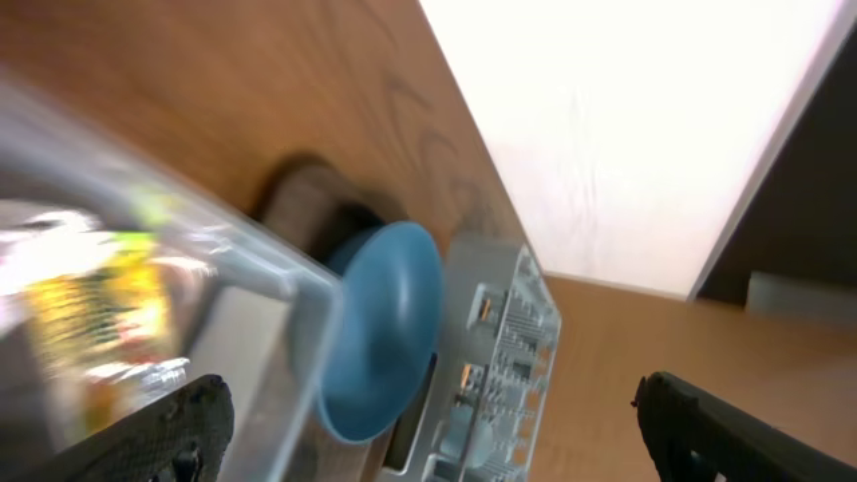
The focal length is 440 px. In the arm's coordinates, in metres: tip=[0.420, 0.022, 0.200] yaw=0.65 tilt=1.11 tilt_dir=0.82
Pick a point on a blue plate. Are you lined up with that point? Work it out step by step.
Blue plate: at (384, 263)
Spot straight below the gripper: (37, 265)
Offset right in the picture: about 0.278 m
Offset up in the picture: about -0.093 m
Picture right, in the arm's axes = (cos(yaw), sin(yaw)) = (cos(0.65), sin(0.65)) = (0.796, 0.605)
Picture up, in the arm's axes = (-sin(yaw), cos(yaw)) = (-0.605, 0.796)
Move = offset right * picture right + offset up * picture up = 0.278 * (0.796, 0.605) + (-0.093) * (-0.605, 0.796) = (0.278, 0.094) m
Target = tip + move = (0.420, 0.022) + (0.278, 0.094) = (0.698, 0.116) m
Distance to move = sqrt(0.278^2 + 0.094^2) = 0.293 m
Lined up (within 0.02 m)? 0.293 >= 0.02, so no
